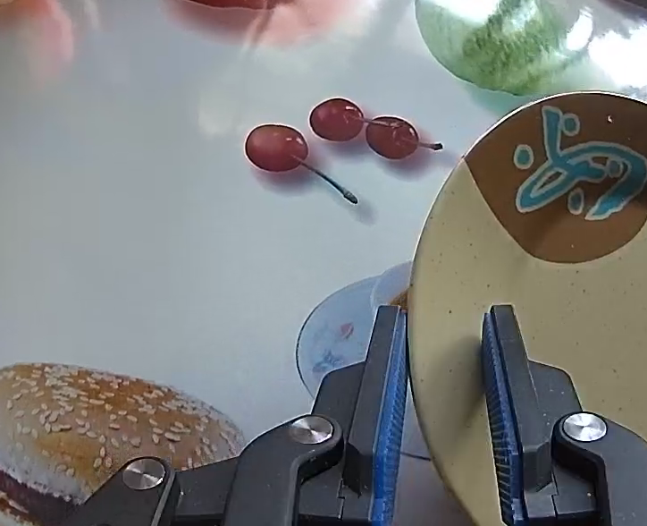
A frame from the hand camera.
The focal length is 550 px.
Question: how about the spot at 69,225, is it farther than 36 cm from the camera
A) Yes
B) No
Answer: B)

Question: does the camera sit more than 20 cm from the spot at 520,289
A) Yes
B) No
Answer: B)

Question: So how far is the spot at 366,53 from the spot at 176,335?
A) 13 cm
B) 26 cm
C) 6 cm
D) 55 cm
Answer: A)

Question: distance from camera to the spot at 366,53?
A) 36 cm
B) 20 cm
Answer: B)

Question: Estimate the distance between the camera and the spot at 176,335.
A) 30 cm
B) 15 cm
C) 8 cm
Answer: B)

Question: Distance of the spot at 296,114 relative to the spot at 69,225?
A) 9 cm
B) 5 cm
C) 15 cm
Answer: A)

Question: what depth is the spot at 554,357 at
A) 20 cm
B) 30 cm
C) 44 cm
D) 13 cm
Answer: D)

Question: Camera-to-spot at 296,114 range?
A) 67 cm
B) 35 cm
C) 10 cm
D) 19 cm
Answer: D)

